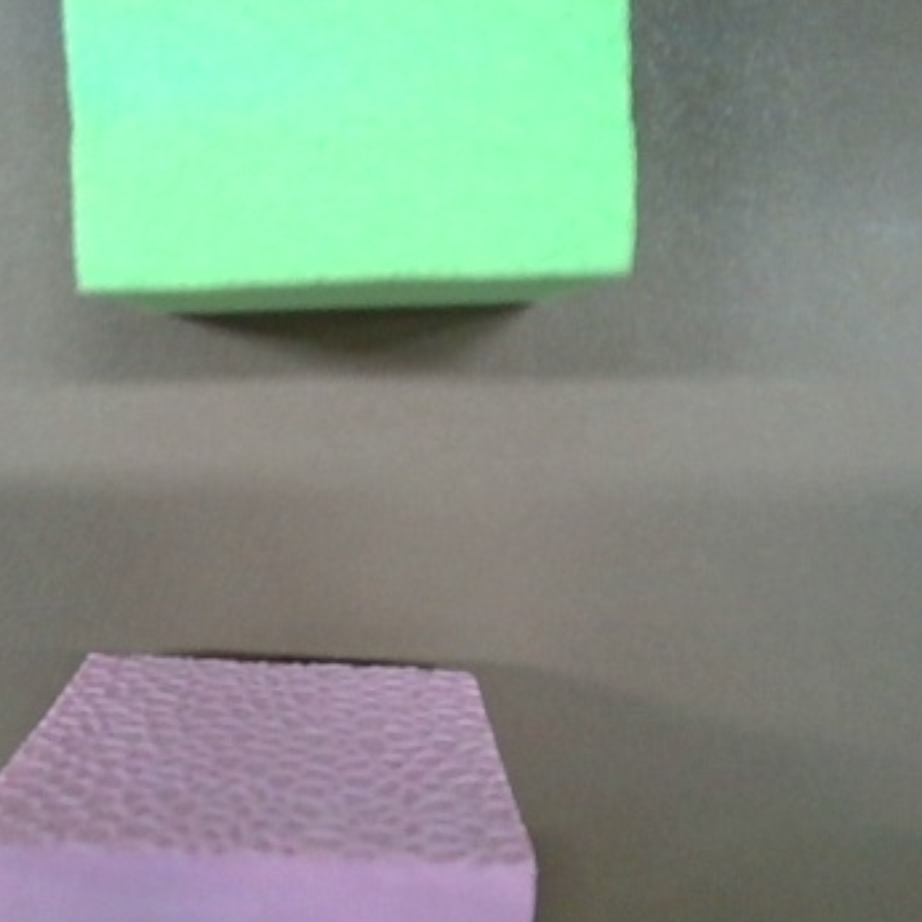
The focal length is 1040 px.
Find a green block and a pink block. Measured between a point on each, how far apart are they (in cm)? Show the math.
Green block: at (353, 86), depth ~ 10.4 cm
Pink block: at (249, 846), depth ~ 10.4 cm
Offset in the image plane ~ 7.7 cm
Depth offset = 10.4 - 10.4 = 0.0 cm
Total distance = sqrt(offset in the image plane**2 + depth offset**2) = sqrt(7.7**2 + 0.0**2) = 7.7 cm
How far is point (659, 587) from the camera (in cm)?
16.8
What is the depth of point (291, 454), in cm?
16.7
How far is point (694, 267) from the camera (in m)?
0.160
